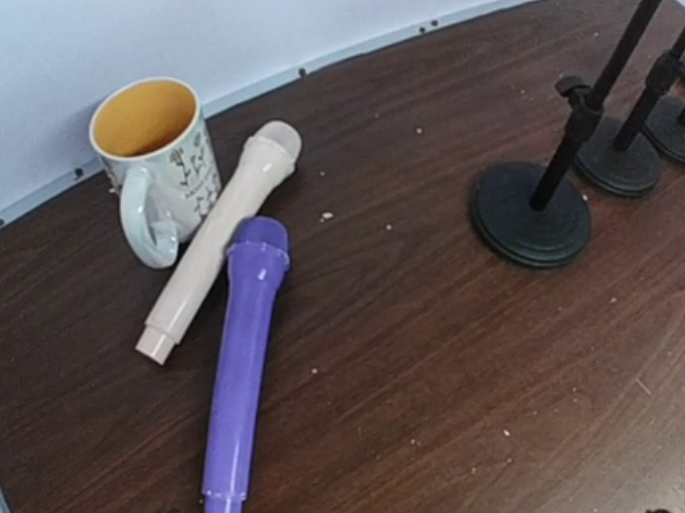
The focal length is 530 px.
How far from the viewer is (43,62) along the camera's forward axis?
0.411 metres

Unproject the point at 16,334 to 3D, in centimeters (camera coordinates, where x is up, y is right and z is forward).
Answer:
(-6.6, -29.0, 41.4)

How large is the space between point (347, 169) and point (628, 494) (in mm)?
377

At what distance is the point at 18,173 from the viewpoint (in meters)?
0.476

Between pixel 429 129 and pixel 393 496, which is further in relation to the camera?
pixel 429 129

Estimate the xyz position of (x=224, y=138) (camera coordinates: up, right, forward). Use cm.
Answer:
(11.7, -11.9, 52.3)

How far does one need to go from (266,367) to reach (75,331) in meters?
0.171

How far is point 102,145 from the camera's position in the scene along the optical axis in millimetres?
380

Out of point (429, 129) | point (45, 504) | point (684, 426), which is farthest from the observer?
point (429, 129)

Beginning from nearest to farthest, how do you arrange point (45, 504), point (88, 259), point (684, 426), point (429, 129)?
point (45, 504) < point (684, 426) < point (88, 259) < point (429, 129)

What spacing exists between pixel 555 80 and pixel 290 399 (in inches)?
18.60

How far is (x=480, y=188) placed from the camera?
1.546 feet

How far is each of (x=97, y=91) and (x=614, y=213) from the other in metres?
0.519

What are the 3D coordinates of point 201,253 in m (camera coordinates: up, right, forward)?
(0.003, -0.112, 0.414)

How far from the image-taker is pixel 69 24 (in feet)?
1.310

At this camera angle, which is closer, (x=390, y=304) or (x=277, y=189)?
(x=390, y=304)

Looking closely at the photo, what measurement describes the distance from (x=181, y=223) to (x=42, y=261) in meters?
0.156

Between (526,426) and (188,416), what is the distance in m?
0.256

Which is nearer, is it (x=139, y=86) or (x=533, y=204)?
(x=139, y=86)

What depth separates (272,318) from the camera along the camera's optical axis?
0.423m

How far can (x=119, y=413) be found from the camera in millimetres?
381

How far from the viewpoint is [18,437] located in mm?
368

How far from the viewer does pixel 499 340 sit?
1.351 ft
